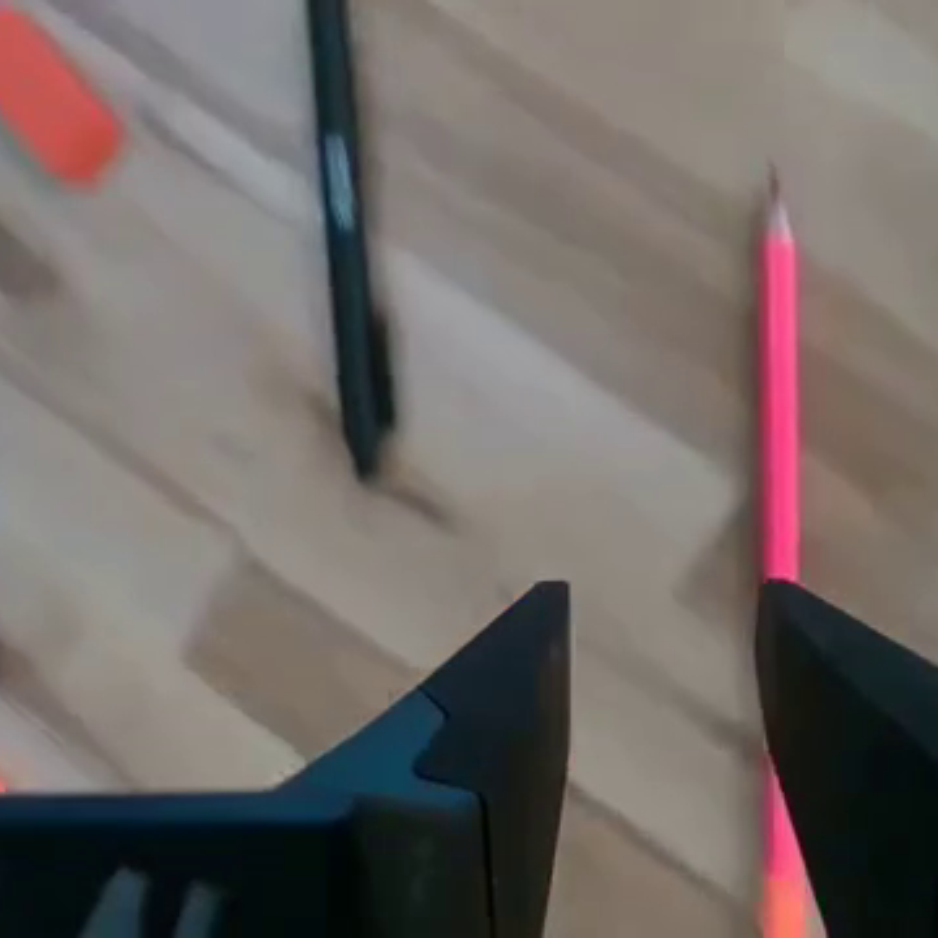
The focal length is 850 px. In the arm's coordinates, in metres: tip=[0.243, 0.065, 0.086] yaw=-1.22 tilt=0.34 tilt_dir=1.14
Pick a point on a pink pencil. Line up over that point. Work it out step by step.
Pink pencil: at (780, 392)
Where the gripper would land: (734, 499)
Offset right in the image ~ 0.010 m
Offset up in the image ~ 0.026 m
Image right, in the arm's axes = (cos(yaw), sin(yaw)) = (cos(-1.22), sin(-1.22)) = (0.344, -0.939)
Image up, in the arm's axes = (-sin(yaw), cos(yaw)) = (0.939, 0.344)
Move = offset right * image right + offset up * image up = 0.010 * (0.344, -0.939) + 0.026 * (0.939, 0.344) = (0.028, 0.000) m
New position = tip + move = (0.243, 0.065) + (0.028, 0.000) = (0.271, 0.065) m
Distance to move = sqrt(0.028**2 + 0.000**2) = 0.028 m
Lined up to begin with (within 0.02 m)? 0.028 >= 0.02, so no
